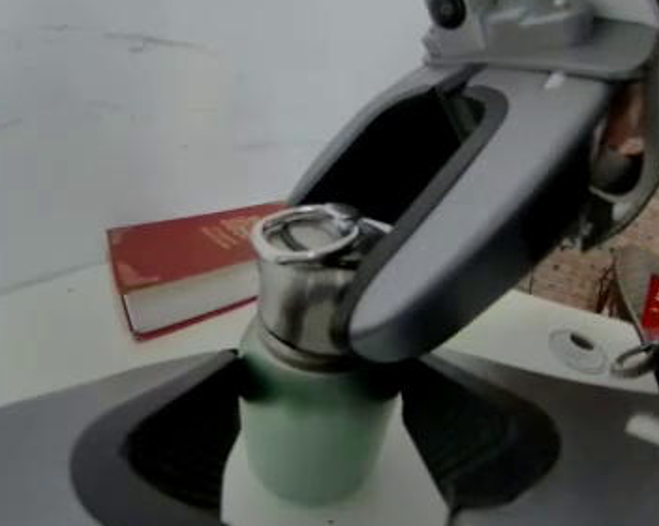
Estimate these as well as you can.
Can you tell me which is farther away, the spot at pixel (288,173) or the spot at pixel (145,151)?
=> spot at pixel (288,173)
Can you tell me which is farther away, the spot at pixel (457,325) or the bottle located at (305,406)?
=> bottle located at (305,406)
Can you tell me which is farther away, the spot at pixel (329,369) or the spot at pixel (211,57)?
=> spot at pixel (211,57)
Can you tell me which is farther away, the spot at pixel (526,85) or the spot at pixel (156,61)?
=> spot at pixel (156,61)
how far apart the spot at pixel (288,173) and the bottle located at (305,406)
(in mm) No need to be exact.
=> 508
Work out how far the spot at pixel (526,85) is from the spot at pixel (329,369). (in mm) No need to be exact.
=> 111
How far is the spot at pixel (457,325) from the spot at pixel (211,57)? (in mm) No need to be exact.
=> 457
